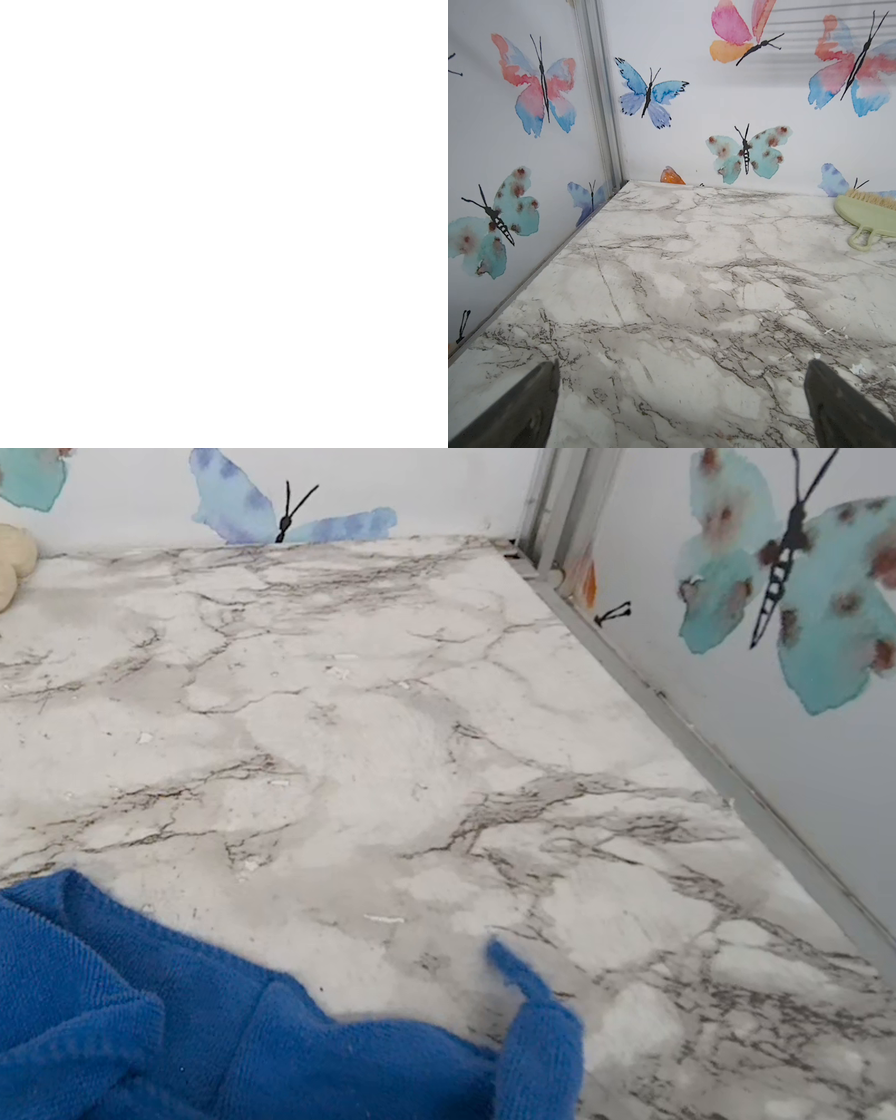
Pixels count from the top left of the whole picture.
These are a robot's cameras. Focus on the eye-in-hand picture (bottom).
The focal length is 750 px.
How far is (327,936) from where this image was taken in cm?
23.7

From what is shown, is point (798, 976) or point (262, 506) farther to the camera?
point (262, 506)

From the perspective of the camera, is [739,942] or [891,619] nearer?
[739,942]

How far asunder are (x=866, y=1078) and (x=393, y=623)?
0.242 metres

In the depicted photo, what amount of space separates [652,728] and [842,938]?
0.103 m

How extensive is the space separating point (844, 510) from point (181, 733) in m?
0.294

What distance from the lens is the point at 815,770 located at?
0.402 metres

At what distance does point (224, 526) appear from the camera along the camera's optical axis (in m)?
0.445

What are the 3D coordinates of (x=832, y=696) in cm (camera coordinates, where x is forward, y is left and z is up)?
(39.4, -15.4, 3.6)

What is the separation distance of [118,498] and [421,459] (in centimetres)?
18.7

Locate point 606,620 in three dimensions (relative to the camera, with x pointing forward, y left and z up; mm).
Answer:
(520, -89, 96)

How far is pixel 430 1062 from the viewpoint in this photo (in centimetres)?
20.3

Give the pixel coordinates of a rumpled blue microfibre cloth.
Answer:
(174, 1078)

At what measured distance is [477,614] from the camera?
16.16 inches

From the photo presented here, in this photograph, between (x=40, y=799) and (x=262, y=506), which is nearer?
(x=40, y=799)

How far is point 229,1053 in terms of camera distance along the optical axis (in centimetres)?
19.2

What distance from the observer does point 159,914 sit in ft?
0.737

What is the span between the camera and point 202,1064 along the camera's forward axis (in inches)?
7.39
